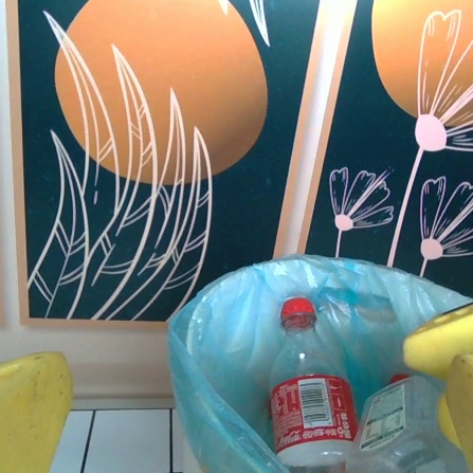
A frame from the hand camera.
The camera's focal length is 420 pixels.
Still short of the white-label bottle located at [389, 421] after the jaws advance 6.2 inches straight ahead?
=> no
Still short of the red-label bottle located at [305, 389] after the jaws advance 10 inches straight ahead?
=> no
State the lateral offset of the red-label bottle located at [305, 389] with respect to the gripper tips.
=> right: 3.6 centimetres
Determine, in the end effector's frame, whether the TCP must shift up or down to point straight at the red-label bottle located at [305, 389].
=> down
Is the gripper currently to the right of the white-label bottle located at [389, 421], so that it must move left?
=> no
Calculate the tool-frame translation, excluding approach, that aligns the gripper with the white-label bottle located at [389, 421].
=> right: 8.9 centimetres; down: 16.9 centimetres
